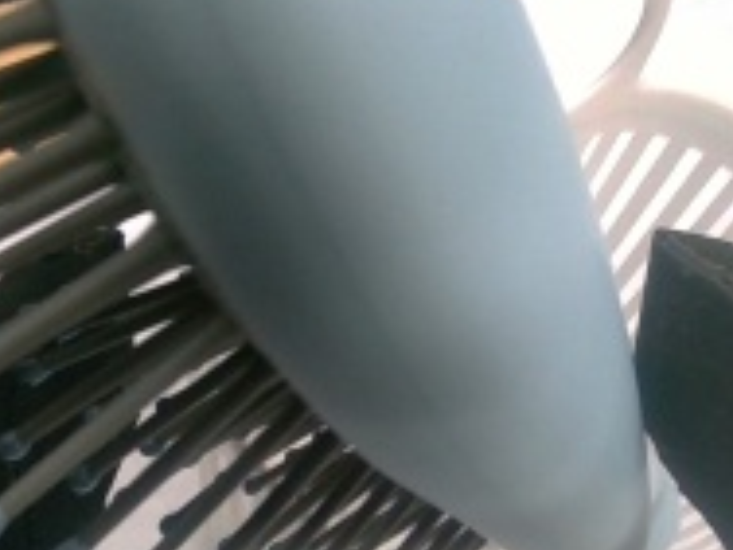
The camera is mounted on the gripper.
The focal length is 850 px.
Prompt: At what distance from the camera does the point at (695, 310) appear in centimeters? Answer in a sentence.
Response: I'd estimate 9.9 centimetres.

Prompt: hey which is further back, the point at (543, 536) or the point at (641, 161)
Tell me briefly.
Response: Looks like the point at (641, 161).

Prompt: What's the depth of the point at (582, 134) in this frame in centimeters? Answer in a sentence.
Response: It's roughly 19.2 centimetres from the lens.

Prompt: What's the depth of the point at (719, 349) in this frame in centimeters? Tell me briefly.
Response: Estimated at 9.5 centimetres.

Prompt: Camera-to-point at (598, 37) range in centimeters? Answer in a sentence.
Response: It's 37.7 centimetres away.

